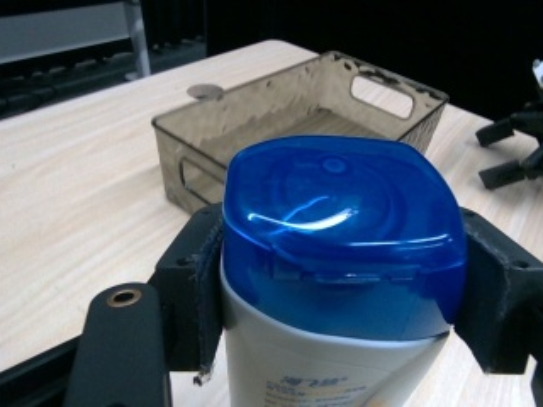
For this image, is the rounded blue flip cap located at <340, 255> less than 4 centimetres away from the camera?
no
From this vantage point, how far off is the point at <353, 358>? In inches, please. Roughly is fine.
3 inches
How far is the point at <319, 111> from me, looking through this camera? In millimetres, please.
471 millimetres
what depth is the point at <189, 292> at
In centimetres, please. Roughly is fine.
7 centimetres
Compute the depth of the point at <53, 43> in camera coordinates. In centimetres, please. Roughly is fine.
153 centimetres
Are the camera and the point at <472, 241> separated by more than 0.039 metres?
yes
